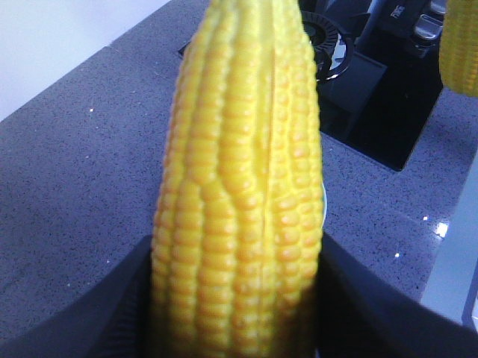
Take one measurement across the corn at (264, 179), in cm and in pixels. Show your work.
Real span ≈ 4.3 cm
Opposite edges: (163, 176), (321, 181)
Span in the image = √((321 − 163)² + (181 − 176)²) = 158 px
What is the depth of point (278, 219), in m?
0.088
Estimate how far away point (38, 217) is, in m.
0.460
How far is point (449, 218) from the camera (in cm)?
49.7
